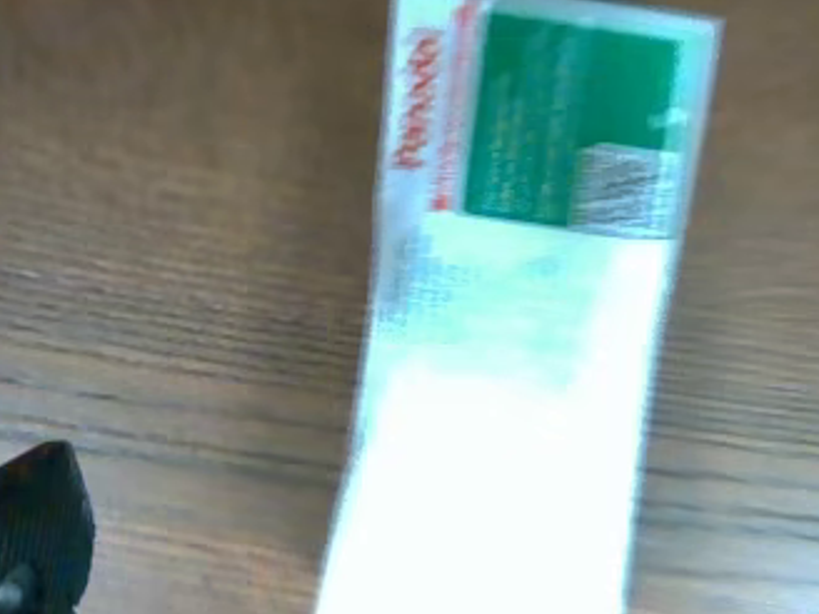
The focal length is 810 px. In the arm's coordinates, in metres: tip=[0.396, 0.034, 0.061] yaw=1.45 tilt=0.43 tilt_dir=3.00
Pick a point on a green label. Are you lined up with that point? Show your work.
Green label: pixel (578, 141)
Spot straight below the gripper: (480, 393)
Error right in the picture: about 0.016 m
Error up in the picture: about 0.042 m
Picture right, in the arm's axes = (cos(yaw), sin(yaw)) = (cos(1.45), sin(1.45)) = (0.121, 0.993)
Picture up, in the arm's axes = (-sin(yaw), cos(yaw)) = (-0.993, 0.121)
Move = error right * picture right + error up * picture up = 0.016 * (0.121, 0.993) + 0.042 * (-0.993, 0.121) = (-0.040, 0.021) m
Target = tip + move = (0.396, 0.034) + (-0.040, 0.021) = (0.356, 0.055) m
Distance to move = sqrt((-0.040)^2 + 0.021^2) = 0.045 m
Lined up (within 0.02 m)? 0.045 >= 0.02, so no
